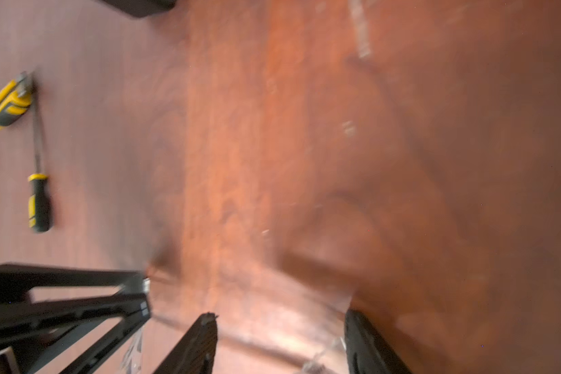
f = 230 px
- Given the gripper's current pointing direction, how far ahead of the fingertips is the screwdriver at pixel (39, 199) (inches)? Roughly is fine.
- 6 inches
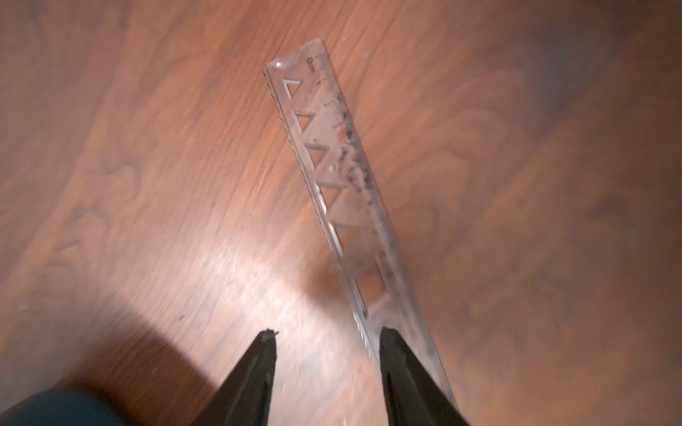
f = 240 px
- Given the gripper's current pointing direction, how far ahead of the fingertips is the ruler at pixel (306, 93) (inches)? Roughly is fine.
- 2 inches
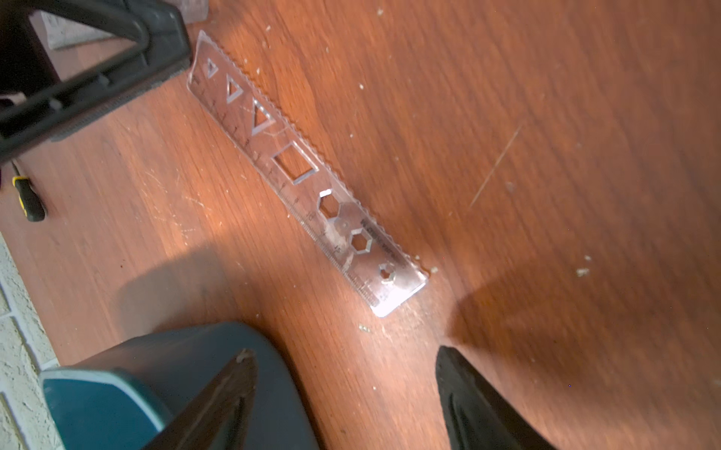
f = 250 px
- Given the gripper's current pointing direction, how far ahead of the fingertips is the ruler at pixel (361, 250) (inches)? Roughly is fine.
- 2 inches
